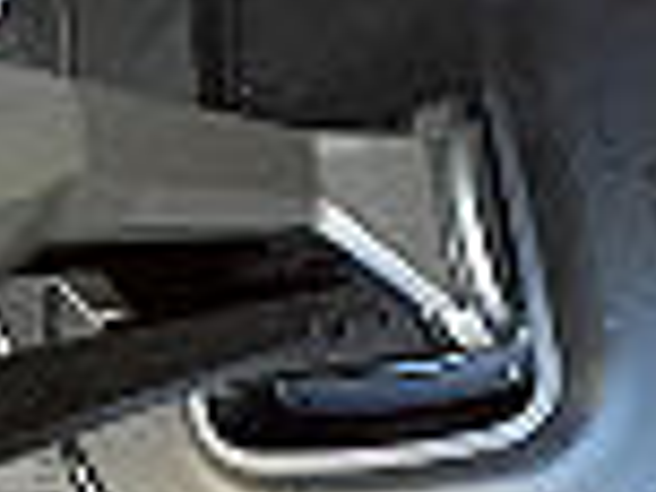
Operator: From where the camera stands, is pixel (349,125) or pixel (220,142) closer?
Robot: pixel (220,142)
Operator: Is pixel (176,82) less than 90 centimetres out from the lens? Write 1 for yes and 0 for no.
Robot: 1
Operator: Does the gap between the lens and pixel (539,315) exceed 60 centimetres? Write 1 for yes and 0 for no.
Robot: 0
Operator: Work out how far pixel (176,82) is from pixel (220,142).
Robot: 31.4 centimetres
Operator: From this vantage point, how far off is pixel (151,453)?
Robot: 49.4 centimetres
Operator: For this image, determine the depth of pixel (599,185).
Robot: 38.3 centimetres
